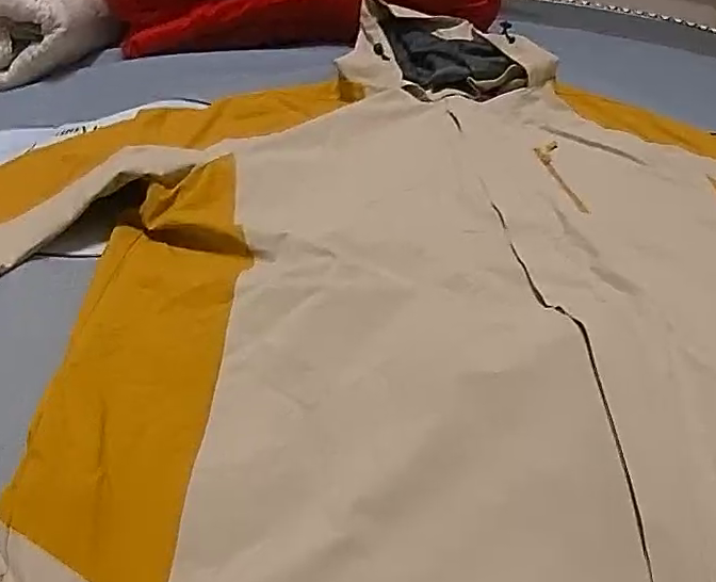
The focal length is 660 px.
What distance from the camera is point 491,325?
15.37 inches

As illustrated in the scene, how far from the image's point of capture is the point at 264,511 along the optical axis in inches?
11.18

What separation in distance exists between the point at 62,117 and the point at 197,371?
0.565 metres

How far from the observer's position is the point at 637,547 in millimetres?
264

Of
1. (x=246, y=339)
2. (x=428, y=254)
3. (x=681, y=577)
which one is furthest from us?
(x=428, y=254)

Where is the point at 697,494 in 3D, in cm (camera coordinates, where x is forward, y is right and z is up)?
(28.6, 17.2, -9.6)

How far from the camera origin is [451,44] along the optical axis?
78.8cm

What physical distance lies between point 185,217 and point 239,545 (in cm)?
27.8

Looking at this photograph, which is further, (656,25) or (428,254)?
(656,25)

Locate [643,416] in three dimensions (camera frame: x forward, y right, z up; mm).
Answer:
(328, 156, -63)

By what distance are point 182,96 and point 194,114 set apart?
0.116m

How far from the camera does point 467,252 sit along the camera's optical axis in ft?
1.513

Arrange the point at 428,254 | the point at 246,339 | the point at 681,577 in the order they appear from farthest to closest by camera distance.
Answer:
the point at 428,254
the point at 246,339
the point at 681,577

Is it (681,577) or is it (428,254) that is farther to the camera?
(428,254)

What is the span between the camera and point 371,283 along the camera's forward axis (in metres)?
0.424

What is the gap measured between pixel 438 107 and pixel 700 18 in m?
1.085

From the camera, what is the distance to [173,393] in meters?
0.341

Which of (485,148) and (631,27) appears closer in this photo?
(485,148)

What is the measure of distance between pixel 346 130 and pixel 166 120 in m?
0.200

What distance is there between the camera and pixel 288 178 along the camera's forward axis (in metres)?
0.538

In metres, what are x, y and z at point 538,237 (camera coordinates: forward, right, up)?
(0.480, 0.135, 0.044)

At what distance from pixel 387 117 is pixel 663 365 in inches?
15.73

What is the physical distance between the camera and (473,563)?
0.261 metres
